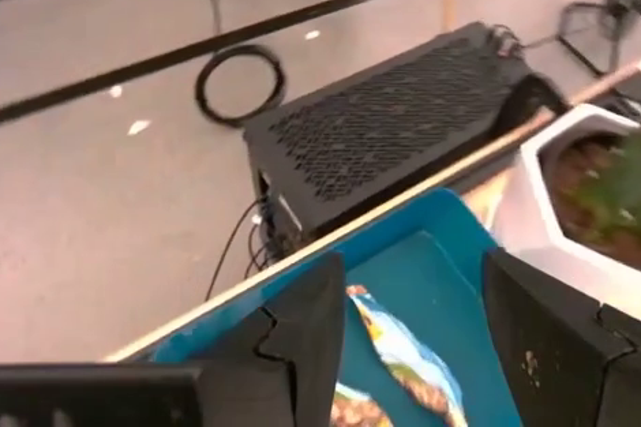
Estimate the camera's range to the bar at pixel (388,344). In centimeters, please. Roughly is fine.
Its depth is about 34 cm.
